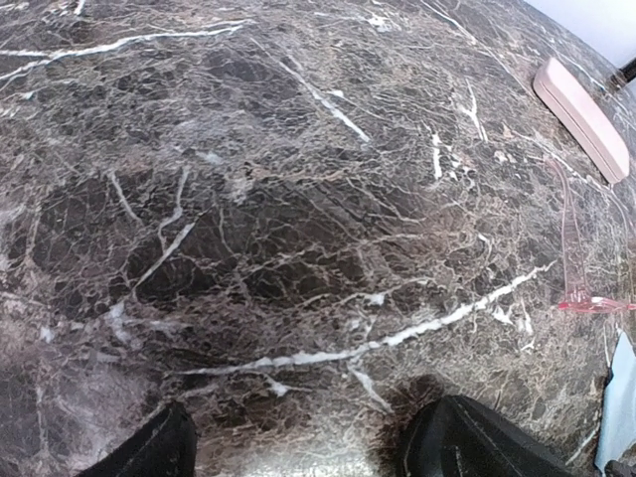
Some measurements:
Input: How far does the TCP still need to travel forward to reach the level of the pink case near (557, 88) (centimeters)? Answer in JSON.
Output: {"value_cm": 25.7}
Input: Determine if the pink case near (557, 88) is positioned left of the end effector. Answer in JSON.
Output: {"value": false}
